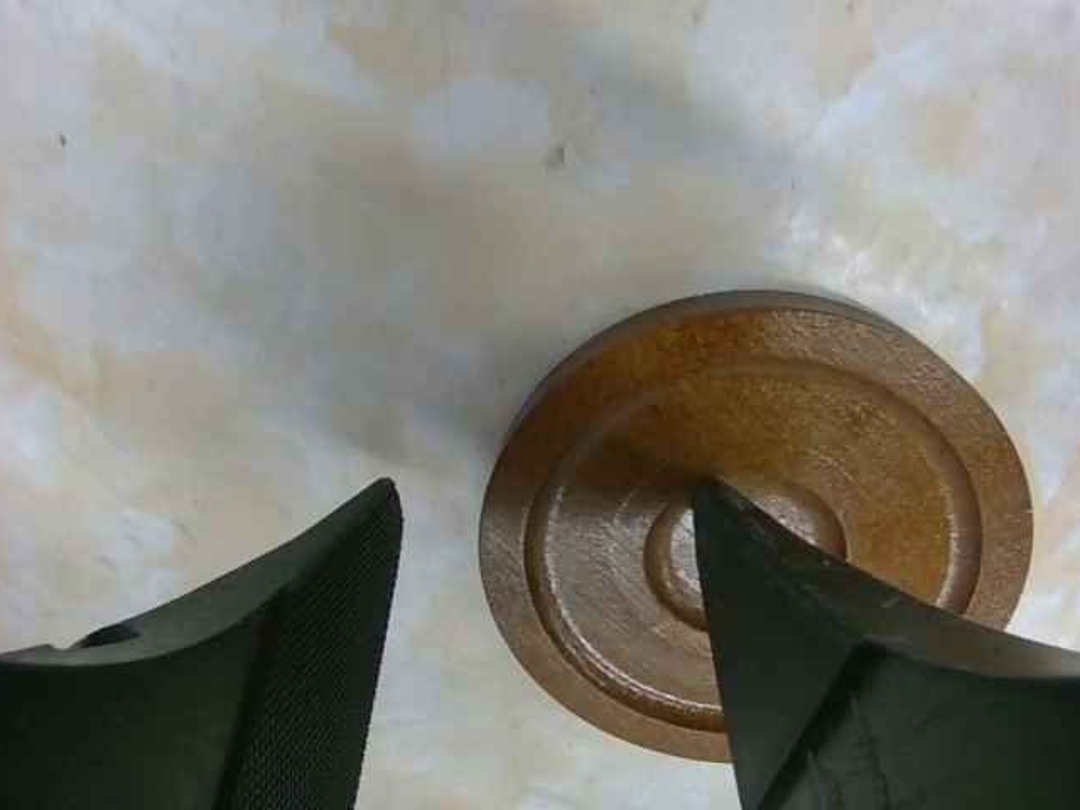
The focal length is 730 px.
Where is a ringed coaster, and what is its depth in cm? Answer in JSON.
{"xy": [770, 392], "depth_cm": 13.6}
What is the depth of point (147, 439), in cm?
16.6
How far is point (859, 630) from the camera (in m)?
0.075
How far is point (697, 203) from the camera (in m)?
0.132
